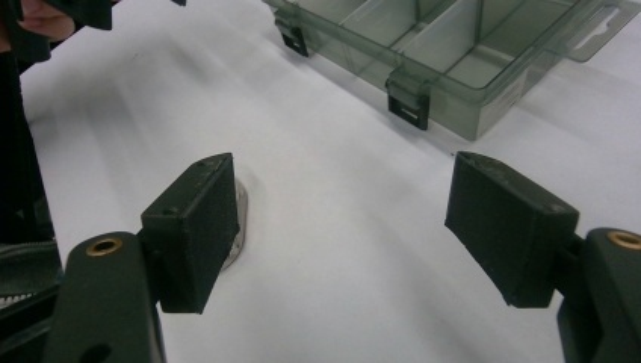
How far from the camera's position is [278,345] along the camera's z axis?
154 mm

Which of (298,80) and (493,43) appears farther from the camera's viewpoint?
(298,80)

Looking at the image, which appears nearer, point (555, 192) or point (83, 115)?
point (555, 192)

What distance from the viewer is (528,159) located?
0.162 meters

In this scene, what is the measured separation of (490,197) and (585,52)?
11.1cm

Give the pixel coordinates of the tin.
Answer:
(239, 226)

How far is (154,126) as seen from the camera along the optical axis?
0.897 feet

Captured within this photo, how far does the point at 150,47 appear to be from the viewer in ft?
1.144

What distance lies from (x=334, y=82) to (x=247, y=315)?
0.525 ft

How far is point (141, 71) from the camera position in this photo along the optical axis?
0.329 m

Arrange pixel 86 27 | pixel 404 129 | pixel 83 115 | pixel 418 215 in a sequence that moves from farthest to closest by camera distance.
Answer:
pixel 86 27 > pixel 83 115 > pixel 404 129 > pixel 418 215

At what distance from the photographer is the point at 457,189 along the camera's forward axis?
3.97 inches

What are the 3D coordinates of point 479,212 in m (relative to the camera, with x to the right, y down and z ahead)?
(0.045, 0.008, 0.091)

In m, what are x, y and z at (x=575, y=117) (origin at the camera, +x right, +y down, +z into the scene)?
(0.131, -0.034, 0.167)

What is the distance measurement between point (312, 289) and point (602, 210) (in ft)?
0.440

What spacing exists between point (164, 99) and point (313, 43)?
0.147 metres

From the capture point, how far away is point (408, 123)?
0.639 ft

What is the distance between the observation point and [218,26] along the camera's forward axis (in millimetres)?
325
